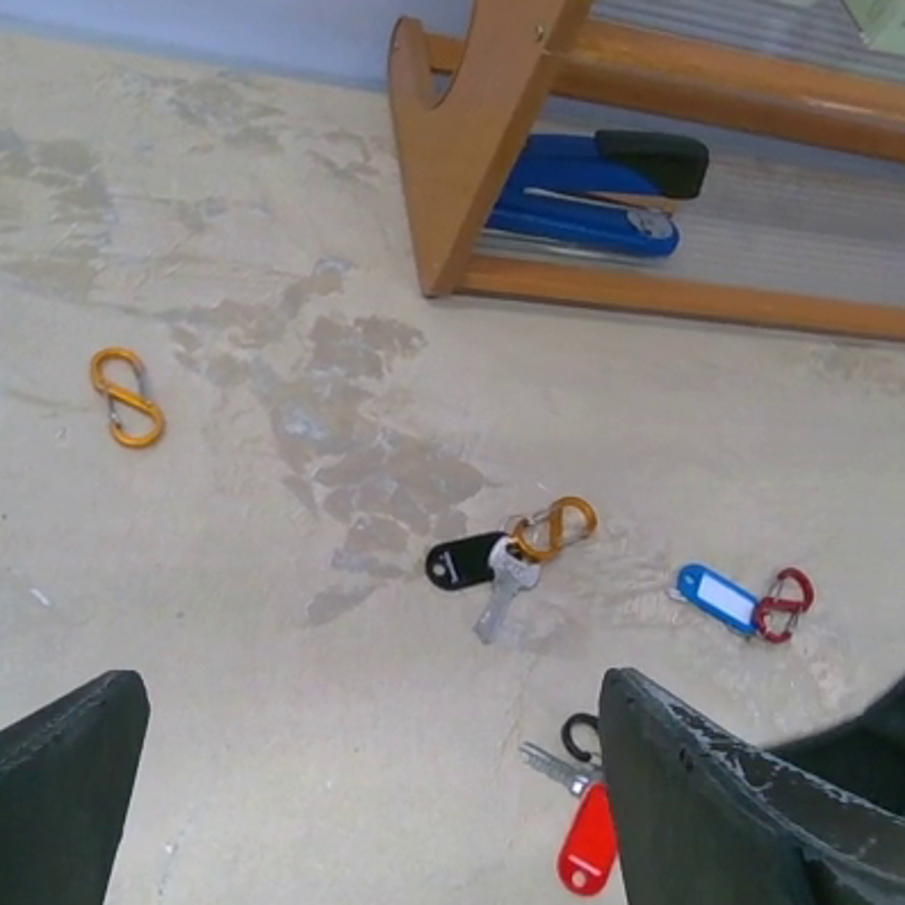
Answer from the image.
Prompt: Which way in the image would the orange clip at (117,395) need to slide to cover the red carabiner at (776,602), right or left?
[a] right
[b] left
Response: [a]

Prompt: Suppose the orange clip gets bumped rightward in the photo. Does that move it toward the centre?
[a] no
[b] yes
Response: [b]

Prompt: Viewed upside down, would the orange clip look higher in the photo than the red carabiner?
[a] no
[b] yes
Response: [a]

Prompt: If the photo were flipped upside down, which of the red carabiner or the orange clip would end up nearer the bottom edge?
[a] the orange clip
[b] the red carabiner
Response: [a]

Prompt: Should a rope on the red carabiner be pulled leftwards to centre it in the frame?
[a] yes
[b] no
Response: [a]

